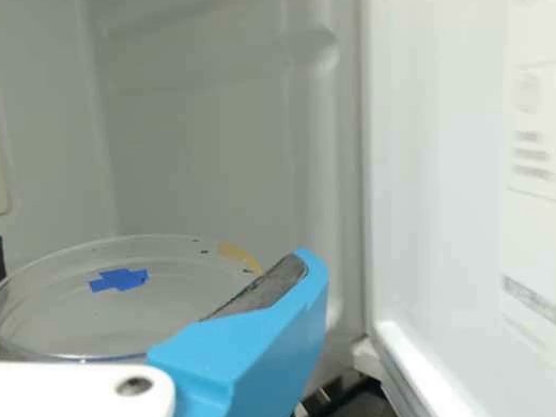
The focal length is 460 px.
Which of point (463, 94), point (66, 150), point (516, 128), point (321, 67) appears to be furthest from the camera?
point (66, 150)

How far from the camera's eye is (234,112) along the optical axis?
0.290 metres

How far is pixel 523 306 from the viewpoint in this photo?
121 millimetres

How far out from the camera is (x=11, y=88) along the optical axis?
38.0 cm

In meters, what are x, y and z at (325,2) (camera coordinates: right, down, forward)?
(0.022, -0.097, 0.221)

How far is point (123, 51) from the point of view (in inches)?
14.87

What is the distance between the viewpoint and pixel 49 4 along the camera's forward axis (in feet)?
1.273

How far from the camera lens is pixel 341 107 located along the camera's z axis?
0.228 metres

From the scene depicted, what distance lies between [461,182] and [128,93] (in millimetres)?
311

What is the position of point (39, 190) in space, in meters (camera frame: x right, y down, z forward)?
(-0.201, -0.015, 0.400)

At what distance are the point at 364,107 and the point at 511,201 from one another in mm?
106

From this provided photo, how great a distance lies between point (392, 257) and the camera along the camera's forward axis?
198mm

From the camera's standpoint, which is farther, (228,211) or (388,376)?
(228,211)

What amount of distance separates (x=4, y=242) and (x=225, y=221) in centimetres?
20.0

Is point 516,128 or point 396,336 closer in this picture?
point 516,128

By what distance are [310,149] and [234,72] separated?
0.077 m

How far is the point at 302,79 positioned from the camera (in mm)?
241

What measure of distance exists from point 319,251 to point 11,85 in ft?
0.964

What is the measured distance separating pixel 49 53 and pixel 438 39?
34.8cm

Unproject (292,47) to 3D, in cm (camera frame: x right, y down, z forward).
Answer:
(0.7, -8.3, 24.2)

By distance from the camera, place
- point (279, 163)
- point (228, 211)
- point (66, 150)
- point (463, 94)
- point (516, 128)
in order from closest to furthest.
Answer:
point (516, 128), point (463, 94), point (279, 163), point (228, 211), point (66, 150)

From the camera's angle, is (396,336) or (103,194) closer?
(396,336)

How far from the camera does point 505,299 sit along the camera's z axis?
0.420 feet
